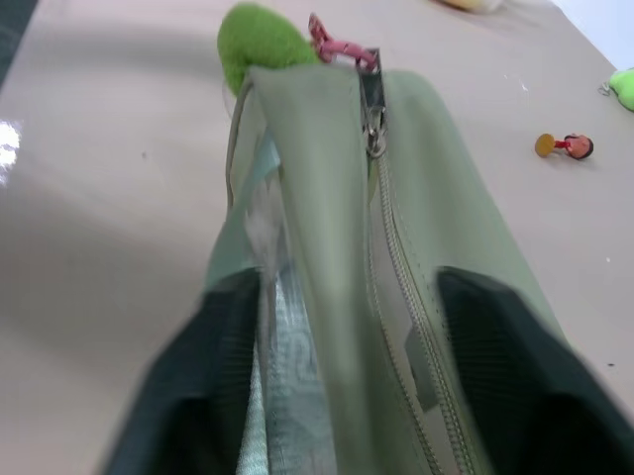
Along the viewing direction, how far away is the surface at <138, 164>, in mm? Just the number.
288
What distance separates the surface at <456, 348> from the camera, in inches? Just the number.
3.5
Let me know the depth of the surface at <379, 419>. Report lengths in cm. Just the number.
9.1
